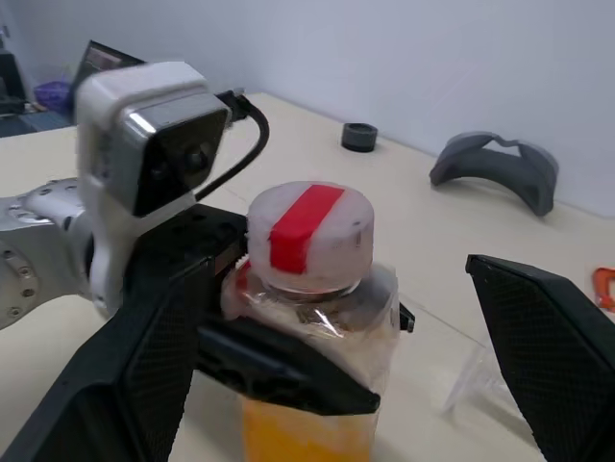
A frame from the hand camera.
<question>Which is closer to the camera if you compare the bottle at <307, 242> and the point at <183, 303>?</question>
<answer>point at <183, 303></answer>
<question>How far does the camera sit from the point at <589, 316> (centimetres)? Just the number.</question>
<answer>6.6</answer>
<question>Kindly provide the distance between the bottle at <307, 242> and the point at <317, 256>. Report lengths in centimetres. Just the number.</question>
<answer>0.5</answer>
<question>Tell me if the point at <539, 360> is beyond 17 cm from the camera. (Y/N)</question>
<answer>N</answer>
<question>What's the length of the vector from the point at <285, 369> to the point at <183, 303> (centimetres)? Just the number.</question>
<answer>4.4</answer>
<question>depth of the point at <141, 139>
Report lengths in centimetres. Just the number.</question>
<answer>11.6</answer>
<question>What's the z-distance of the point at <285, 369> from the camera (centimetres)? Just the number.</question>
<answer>11.1</answer>
